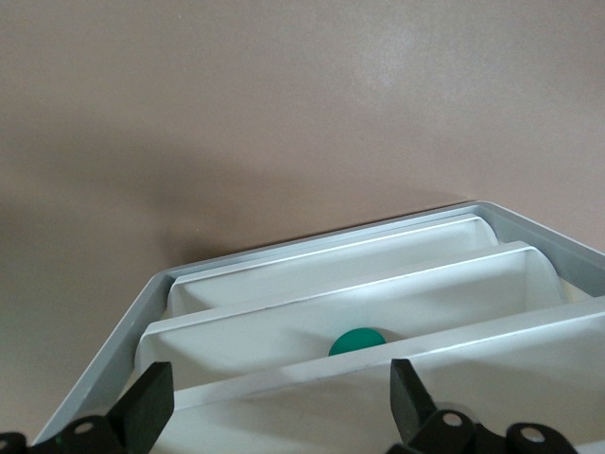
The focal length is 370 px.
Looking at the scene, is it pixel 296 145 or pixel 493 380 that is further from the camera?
pixel 296 145

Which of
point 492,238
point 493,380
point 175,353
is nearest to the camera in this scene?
point 493,380

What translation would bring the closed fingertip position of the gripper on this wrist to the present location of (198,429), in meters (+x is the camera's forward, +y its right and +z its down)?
(0.008, -0.040, 0.032)

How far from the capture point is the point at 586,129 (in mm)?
299

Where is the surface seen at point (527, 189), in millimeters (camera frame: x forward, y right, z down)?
(313, 192, -36)

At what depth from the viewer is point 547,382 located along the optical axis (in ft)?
0.576

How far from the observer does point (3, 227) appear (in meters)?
0.294

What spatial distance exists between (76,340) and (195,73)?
0.858 ft

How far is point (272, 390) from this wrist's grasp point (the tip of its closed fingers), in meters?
0.012

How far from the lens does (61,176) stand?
28.4 centimetres

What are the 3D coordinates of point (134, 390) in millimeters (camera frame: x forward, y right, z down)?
(126, -59, 55)

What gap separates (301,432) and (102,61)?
274 millimetres

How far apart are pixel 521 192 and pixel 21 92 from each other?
40.0 cm

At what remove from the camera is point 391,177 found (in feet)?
0.993

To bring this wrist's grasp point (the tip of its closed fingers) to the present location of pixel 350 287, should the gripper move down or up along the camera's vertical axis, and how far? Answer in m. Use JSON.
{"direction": "up", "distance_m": 0.026}

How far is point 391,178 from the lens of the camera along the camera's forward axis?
0.303 m

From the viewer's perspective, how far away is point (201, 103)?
27.3 cm

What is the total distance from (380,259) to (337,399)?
14.6 cm

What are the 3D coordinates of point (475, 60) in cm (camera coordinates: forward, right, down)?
(27.5, 12.9, -13.0)

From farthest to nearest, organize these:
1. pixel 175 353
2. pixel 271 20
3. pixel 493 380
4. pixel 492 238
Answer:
1. pixel 492 238
2. pixel 271 20
3. pixel 175 353
4. pixel 493 380

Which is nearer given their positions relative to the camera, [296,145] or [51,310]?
[296,145]

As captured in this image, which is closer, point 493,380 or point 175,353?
point 493,380

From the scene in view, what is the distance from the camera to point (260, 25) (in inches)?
10.16

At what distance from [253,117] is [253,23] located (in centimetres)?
6.4

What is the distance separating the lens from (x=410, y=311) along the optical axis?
0.797 ft

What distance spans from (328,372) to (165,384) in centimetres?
7.1

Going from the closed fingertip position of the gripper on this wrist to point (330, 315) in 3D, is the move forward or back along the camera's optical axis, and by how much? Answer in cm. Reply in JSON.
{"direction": "forward", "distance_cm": 7.8}
